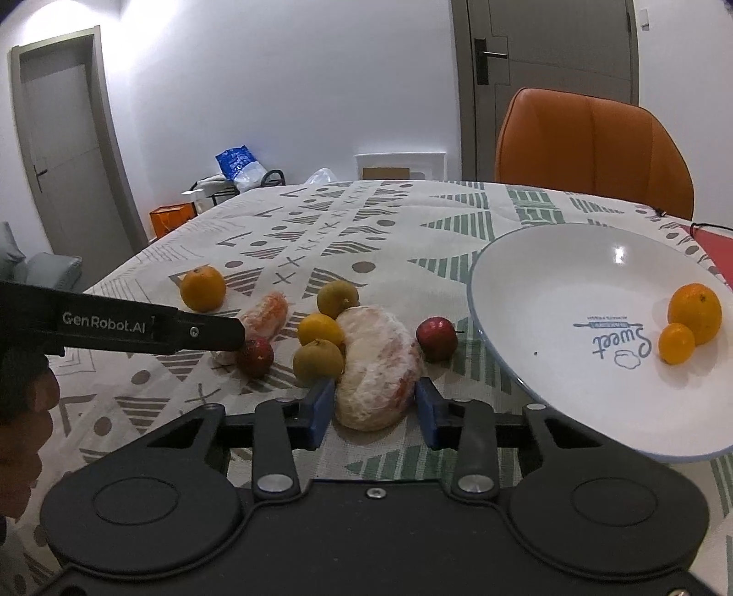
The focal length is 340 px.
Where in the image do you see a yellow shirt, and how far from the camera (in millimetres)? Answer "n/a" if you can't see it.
n/a
I want to know how far the surface at (452, 186) is from the camera. Roughly is fine.
About 439 millimeters.
Please report the distance between the lens and the white plate at pixel (549, 284). Roughly is fine. Answer "n/a" if you can't see it.
About 219 millimeters.
